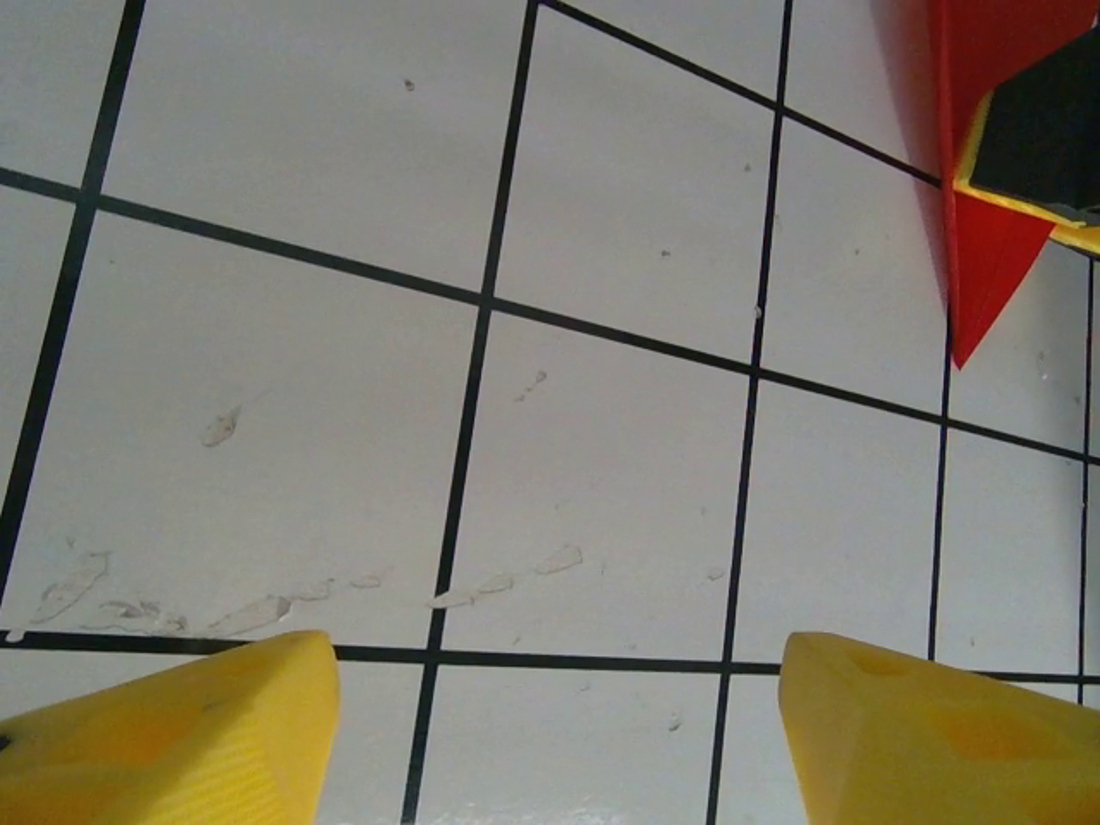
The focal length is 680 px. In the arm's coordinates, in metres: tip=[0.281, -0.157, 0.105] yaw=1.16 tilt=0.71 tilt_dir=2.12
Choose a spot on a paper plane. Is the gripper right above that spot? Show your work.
Paper plane: pixel (971, 258)
Spot straight below the gripper: (392, 576)
Gap right in the picture ≈ 0.234 m
Gap up in the picture ≈ 0.118 m
Picture right, in the arm's axes = (cos(yaw), sin(yaw)) = (cos(1.16), sin(1.16)) = (0.399, 0.917)
Picture up, in the arm's axes = (-sin(yaw), cos(yaw)) = (-0.917, 0.399)
Move = gap right × picture right + gap up × picture up = 0.234 × (0.399, 0.917) + 0.118 × (-0.917, 0.399) = (-0.015, 0.262) m
Goal = tip + move = (0.281, -0.157) + (-0.015, 0.262) = (0.266, 0.105) m
Distance to move = √((-0.015)² + 0.262²) = 0.262 m
Lined up (within 0.02 m)? 0.262 ≥ 0.02, so no
